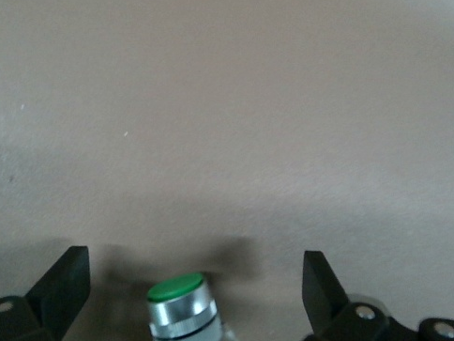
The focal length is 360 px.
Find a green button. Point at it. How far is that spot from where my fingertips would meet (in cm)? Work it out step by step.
Where the fingertips would meet: pixel (196, 272), depth ≈ 16.4 cm
Green button: pixel (175, 287), depth ≈ 14.7 cm
Forward = object depth - fingertip depth = 14.7 - 16.4 = -1.7 cm
Right of the fingertips ≈ -0.7 cm
Down from the fingertips ≈ 0.0 cm
Total distance = sqrt(forward^2 + right^2 + down^2) = sqrt((-1.7)^2 + (-0.7)^2 + 0.0^2) = 1.8 cm
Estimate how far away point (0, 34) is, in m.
0.17
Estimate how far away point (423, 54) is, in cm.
20.8
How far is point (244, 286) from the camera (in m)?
0.17
